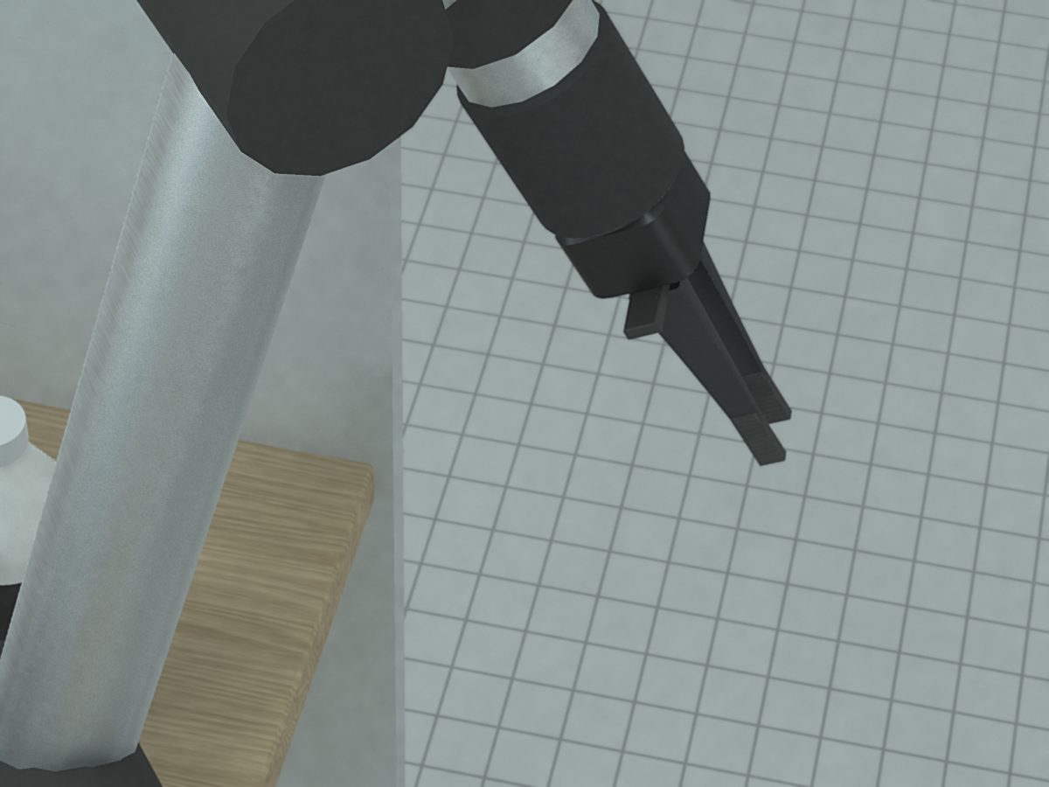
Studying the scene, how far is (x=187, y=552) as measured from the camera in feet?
3.43

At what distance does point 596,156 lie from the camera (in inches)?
42.82

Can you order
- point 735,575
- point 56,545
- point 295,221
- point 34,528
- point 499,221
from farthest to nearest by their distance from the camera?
point 499,221, point 735,575, point 34,528, point 56,545, point 295,221

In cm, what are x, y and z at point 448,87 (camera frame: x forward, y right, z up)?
(281.8, -7.5, 30.3)

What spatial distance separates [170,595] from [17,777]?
0.349 feet

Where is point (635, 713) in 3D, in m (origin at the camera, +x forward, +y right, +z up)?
(2.291, 0.090, -0.257)

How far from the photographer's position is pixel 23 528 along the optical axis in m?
1.21

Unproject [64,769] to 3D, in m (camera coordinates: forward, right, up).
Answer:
(1.098, -0.177, -0.145)

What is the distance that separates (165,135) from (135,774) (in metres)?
0.29

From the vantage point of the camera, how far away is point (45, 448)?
55.67 inches

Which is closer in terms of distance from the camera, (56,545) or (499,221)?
(56,545)

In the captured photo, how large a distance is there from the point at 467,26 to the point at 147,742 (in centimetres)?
41.8

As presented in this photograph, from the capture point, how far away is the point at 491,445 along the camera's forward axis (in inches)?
97.96

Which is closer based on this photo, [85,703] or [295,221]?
[295,221]

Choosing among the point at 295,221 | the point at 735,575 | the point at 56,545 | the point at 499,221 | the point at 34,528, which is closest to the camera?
the point at 295,221

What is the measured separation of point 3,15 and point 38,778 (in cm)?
35.4

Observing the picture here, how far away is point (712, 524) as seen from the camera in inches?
95.75

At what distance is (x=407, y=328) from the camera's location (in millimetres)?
2585

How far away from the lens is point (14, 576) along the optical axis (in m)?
1.22

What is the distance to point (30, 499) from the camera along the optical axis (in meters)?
1.21

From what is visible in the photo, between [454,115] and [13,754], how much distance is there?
1743 millimetres

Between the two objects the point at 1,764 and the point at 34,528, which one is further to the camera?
the point at 34,528

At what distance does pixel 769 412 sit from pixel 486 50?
26.2 cm
